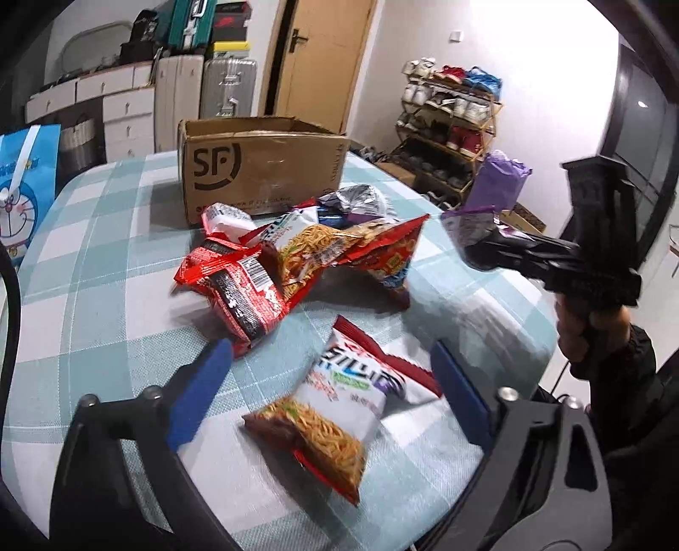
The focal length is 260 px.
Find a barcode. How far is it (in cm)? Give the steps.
Pixel: (251, 265)
Edges: (246, 257), (265, 288)
Size in pixels = sqrt((265 - 246)^2 + (288 - 257)^2) = 36 px
Real size: about 3.2 cm
Distance from the camera = focal length * real size / size in pixels = 260 * 3.2 / 36 = 23.1 cm
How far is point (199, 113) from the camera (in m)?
1.698
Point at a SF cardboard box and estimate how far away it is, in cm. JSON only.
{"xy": [260, 165], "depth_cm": 33.2}
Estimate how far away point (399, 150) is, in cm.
244.0
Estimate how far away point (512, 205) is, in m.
1.681
